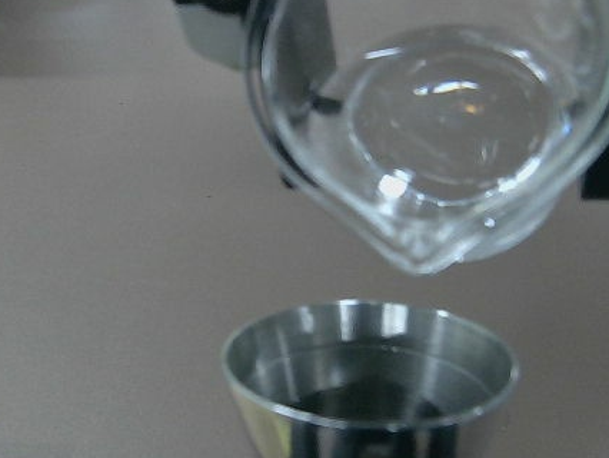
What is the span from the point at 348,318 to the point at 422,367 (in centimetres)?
1.7

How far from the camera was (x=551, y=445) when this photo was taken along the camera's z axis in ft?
1.090

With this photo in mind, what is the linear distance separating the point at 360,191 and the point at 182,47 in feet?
2.010

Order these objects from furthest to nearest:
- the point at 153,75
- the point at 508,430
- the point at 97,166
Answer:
the point at 153,75 > the point at 97,166 > the point at 508,430

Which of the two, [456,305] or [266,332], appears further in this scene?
[456,305]

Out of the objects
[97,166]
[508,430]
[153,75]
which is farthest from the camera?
[153,75]

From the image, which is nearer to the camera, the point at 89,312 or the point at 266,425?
the point at 266,425

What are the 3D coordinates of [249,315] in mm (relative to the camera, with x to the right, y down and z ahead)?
(-34, 53, 410)

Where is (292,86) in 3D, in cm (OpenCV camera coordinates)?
(-0.2, -2.4, 11.2)

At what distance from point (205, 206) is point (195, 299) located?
0.092 metres

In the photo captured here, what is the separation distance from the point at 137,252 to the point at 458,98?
37.8cm

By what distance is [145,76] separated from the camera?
64.2cm

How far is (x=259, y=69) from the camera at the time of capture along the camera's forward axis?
11.8cm

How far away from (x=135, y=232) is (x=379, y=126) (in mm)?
385

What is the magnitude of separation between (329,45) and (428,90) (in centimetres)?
1.9

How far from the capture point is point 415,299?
0.409 metres

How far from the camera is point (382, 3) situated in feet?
0.360

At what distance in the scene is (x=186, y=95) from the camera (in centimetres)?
61.1

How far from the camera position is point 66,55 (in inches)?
27.11

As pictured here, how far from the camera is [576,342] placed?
37.6cm

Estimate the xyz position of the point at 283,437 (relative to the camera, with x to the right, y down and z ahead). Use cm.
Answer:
(-0.3, 3.0, 9.5)

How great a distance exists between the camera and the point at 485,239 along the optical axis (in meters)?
0.110
